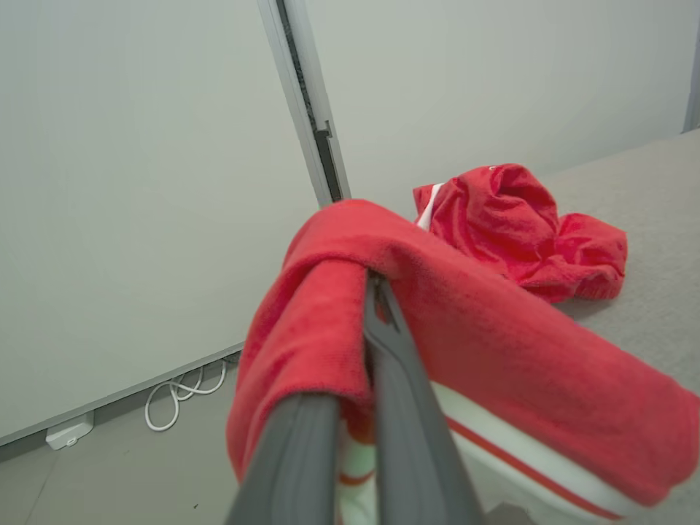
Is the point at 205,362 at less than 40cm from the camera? No
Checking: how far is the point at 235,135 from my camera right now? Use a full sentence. The point at 235,135 lies at roughly 67cm from the camera.
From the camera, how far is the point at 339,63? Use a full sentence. The point at 339,63 is at a depth of 67cm.
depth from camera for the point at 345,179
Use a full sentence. Relative to the camera, the point at 345,179 sits at a depth of 77cm.
